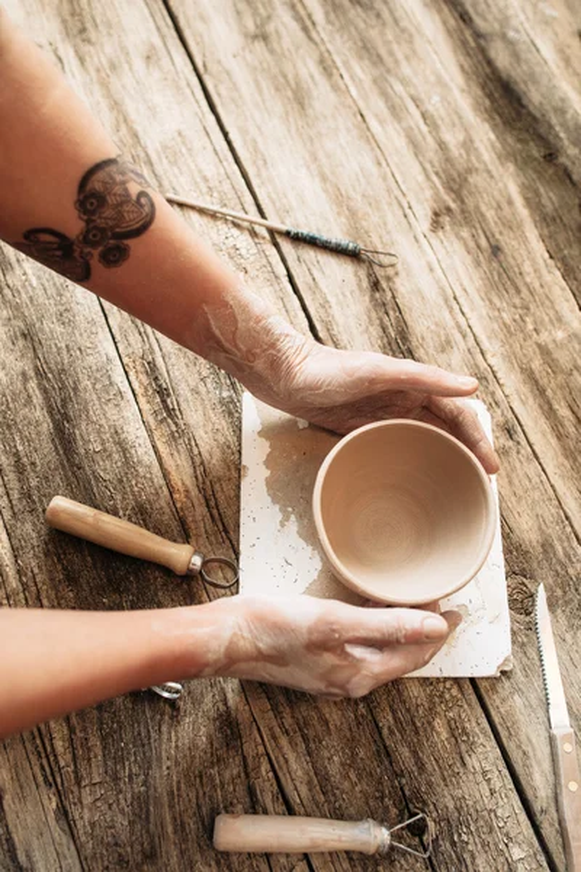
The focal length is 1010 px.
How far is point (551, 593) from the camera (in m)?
0.820
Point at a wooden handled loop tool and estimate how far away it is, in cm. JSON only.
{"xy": [313, 834], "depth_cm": 73.9}
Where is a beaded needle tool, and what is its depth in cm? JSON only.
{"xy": [294, 231], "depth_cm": 90.6}
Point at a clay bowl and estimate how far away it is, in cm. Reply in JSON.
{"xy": [404, 512], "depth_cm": 79.8}
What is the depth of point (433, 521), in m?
0.788
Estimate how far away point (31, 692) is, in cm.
65.7
